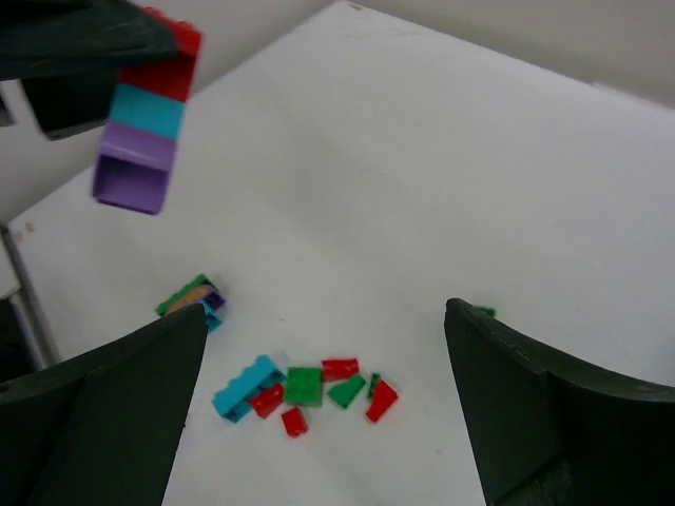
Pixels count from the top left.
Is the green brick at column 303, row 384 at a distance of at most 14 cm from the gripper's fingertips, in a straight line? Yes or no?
no
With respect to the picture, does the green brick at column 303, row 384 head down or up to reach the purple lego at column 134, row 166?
up
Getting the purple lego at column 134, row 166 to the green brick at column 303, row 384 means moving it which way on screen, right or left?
right
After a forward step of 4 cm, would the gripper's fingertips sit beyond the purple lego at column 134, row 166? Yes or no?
no
